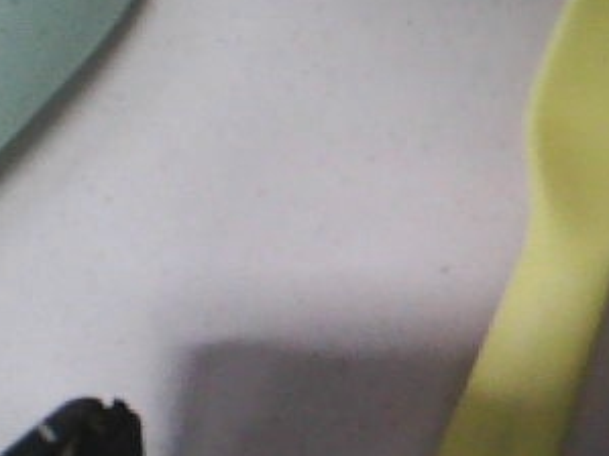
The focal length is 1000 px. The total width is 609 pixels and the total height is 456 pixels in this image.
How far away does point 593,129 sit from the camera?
0.12 metres

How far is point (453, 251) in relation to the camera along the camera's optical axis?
133mm

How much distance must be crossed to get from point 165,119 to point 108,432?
1.94 inches

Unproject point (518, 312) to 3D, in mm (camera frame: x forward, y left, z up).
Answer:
(128, -28, -11)

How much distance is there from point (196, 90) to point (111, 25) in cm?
1.4

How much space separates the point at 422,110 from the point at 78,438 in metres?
0.06

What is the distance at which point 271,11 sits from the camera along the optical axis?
13.9 centimetres

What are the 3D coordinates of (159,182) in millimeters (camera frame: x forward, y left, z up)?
(143, 20, 6)

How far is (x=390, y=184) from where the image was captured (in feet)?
0.44

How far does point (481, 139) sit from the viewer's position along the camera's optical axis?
0.432 feet

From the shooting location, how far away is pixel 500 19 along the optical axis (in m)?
0.13

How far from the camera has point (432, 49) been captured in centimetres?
13.3

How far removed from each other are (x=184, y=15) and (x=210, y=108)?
0.01 m

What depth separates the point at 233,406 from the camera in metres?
0.14

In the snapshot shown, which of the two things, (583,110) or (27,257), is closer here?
(583,110)

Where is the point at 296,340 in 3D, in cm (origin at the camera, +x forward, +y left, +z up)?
(13.8, 0.1, -1.5)

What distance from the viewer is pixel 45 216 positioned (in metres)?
0.15

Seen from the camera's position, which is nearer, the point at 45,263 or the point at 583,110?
the point at 583,110

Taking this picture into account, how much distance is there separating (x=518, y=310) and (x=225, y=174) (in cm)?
4.4

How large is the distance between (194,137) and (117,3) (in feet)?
0.07
